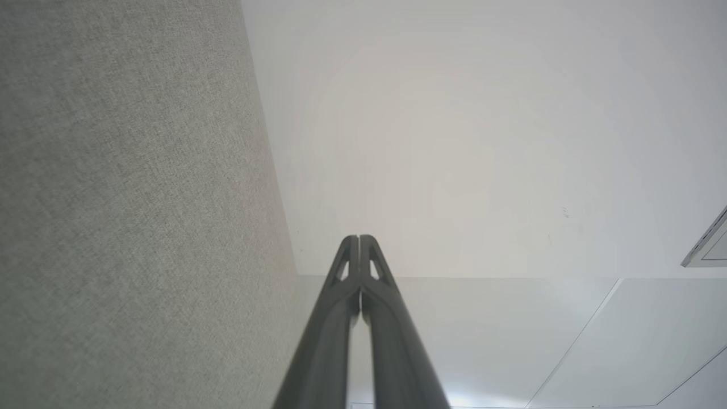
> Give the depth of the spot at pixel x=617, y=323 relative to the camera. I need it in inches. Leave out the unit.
34.0
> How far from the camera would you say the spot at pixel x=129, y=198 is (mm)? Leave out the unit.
155
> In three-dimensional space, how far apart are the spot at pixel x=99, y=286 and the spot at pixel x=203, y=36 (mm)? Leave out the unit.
204
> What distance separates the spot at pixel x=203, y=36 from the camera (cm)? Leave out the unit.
23.1
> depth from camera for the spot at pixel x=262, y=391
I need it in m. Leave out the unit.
0.310
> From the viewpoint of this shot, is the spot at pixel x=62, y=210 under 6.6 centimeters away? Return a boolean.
False
